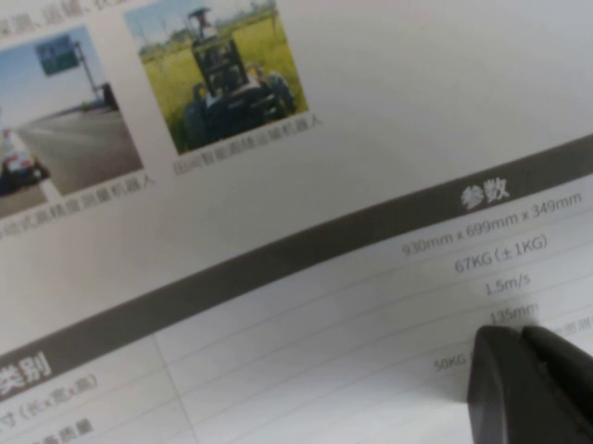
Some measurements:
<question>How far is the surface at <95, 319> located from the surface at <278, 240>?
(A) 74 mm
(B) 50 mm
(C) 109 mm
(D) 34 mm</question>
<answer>(D)</answer>
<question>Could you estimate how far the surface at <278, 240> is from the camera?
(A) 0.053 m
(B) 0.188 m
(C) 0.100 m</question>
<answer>(C)</answer>
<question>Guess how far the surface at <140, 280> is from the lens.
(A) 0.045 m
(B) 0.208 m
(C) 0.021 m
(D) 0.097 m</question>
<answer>(D)</answer>
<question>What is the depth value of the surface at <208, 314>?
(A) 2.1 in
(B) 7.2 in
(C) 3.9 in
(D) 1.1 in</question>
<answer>(C)</answer>
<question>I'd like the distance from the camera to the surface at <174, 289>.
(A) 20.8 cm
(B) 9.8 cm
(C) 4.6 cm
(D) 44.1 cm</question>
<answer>(B)</answer>
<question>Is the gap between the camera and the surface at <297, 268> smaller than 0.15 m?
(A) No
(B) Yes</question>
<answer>(B)</answer>
